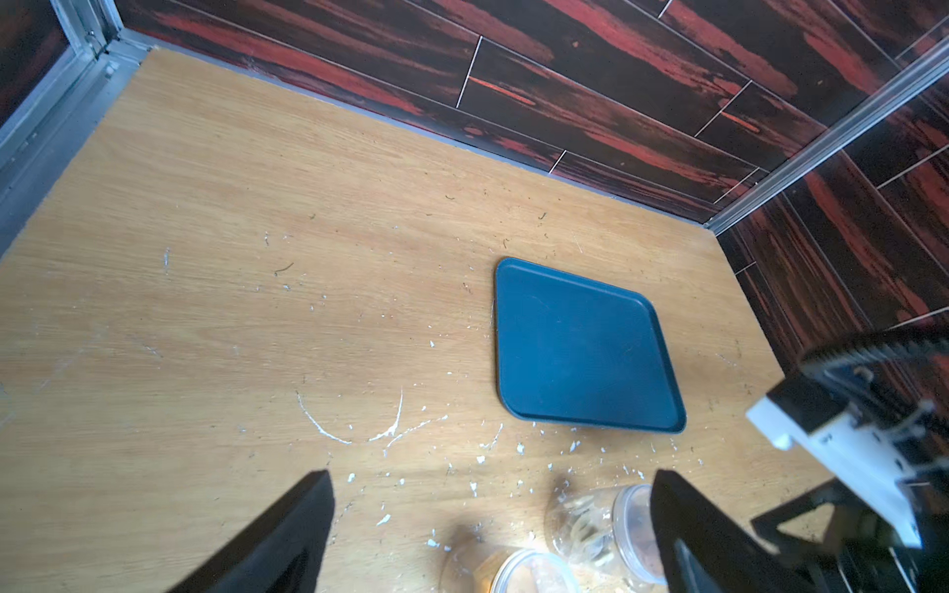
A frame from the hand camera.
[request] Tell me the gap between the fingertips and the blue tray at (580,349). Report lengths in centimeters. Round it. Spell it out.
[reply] Forty-one centimetres
